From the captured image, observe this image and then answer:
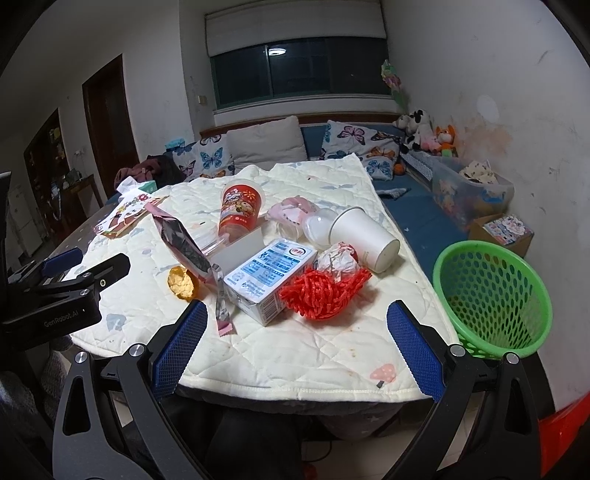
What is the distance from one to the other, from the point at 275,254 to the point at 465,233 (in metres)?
0.95

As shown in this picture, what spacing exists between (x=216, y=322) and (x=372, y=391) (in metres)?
0.18

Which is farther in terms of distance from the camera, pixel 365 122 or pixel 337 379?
pixel 365 122

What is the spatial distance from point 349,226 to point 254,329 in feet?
0.58

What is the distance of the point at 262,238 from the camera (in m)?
0.37

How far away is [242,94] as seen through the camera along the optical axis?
2.21 meters

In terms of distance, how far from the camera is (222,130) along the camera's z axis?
2024mm

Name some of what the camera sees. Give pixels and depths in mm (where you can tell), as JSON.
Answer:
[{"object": "crumpled wrapper", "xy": [337, 260], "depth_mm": 249}, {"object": "green mesh basket", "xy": [492, 295]}, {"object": "milk carton", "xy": [271, 275], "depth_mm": 251}, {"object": "red foam net", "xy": [325, 292]}, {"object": "storage bin", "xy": [472, 188], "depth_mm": 729}, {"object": "tipped white paper cup", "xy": [363, 238], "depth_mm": 282}]

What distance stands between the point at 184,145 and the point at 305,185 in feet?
6.10

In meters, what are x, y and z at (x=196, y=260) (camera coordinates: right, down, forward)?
(-0.112, 0.024, 0.237)

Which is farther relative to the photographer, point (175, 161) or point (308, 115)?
point (308, 115)

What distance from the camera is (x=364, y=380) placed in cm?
17.5

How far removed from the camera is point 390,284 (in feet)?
0.89

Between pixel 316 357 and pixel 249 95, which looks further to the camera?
pixel 249 95

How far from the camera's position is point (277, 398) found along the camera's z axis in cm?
16.9

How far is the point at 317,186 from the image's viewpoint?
1.887 ft

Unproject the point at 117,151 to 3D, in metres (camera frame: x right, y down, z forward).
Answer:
(-2.092, -1.018, 1.891)

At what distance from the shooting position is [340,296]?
216mm
